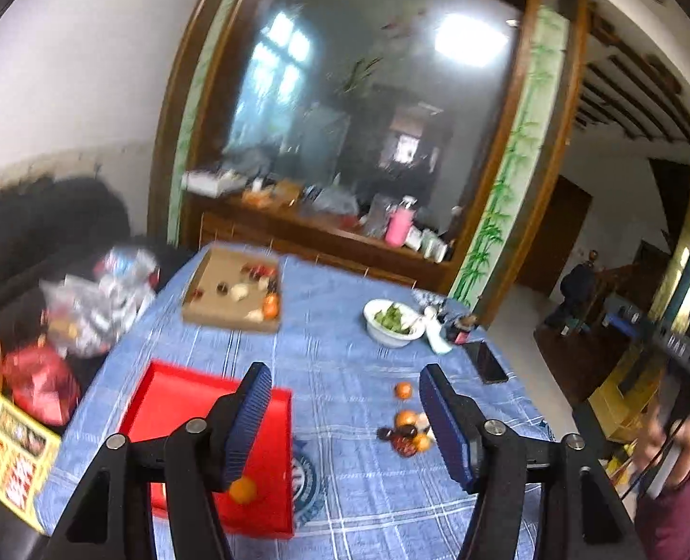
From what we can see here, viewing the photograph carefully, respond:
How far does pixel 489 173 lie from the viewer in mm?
933

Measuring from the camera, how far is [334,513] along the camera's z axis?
28.3cm

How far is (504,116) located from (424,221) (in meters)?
0.568

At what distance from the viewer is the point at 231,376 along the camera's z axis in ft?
1.469

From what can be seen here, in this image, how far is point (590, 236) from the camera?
3776mm

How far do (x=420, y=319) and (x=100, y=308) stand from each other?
954 millimetres

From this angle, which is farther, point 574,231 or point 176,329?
point 574,231

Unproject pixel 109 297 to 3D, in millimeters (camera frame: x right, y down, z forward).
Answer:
(-799, 51, 756)

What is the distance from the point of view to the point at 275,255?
87.7cm

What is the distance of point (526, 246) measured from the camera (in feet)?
3.325

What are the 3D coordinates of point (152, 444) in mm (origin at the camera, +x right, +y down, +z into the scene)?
(-59, 49, 64)

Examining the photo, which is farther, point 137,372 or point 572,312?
point 572,312

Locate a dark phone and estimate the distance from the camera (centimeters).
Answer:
(488,368), 65.9 centimeters

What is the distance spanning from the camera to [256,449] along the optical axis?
34.1 cm

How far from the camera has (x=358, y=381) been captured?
0.531m

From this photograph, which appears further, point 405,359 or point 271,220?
point 271,220

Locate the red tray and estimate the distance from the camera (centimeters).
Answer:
(177, 406), 35.0 centimeters

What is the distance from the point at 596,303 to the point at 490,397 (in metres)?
3.070

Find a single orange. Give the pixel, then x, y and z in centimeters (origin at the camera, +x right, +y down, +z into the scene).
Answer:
(402, 390), at (10.7, 20.5, 50.9)

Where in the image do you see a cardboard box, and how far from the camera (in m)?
(230, 291), 0.651 m

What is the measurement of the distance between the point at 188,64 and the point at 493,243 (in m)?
1.672
